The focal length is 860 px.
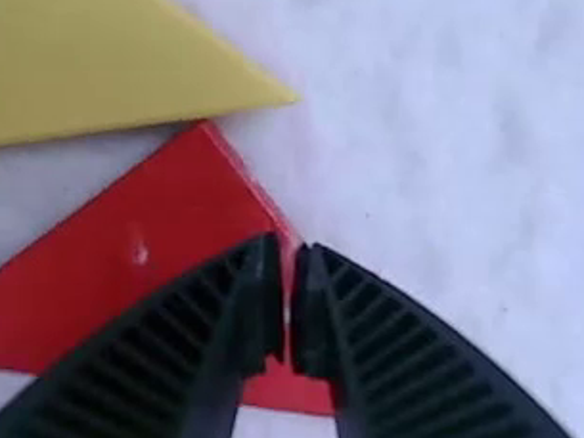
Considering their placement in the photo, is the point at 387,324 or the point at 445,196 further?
the point at 445,196

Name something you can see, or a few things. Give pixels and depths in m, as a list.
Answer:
- red triangle (94, 268): 0.155 m
- yellow triangle (18, 18): 0.149 m

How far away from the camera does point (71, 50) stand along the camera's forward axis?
5.87 inches

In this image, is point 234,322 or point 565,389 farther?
point 565,389

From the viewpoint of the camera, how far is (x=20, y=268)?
15.6 centimetres

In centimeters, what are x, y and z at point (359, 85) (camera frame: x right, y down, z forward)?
(1.2, -2.4, 15.4)

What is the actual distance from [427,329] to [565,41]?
0.068m

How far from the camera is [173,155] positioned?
0.150 meters

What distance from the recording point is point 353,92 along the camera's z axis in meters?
0.154

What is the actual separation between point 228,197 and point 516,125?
5.3 cm

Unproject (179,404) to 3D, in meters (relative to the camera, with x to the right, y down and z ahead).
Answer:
(-0.013, 0.021, 0.101)

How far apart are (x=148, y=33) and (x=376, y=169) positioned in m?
0.047

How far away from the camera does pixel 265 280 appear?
127mm

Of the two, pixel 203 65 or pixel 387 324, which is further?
pixel 203 65

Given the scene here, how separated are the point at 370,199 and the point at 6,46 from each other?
0.069 meters

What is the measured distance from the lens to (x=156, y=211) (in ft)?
0.499

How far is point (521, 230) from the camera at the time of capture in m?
0.156

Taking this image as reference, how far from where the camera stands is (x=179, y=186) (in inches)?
5.94
